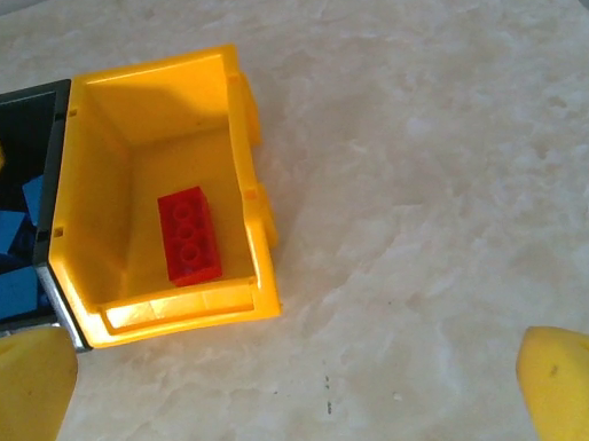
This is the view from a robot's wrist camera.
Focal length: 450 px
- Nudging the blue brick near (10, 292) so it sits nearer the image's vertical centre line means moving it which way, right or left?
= right
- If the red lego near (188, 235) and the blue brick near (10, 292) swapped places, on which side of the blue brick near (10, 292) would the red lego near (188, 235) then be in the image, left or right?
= left
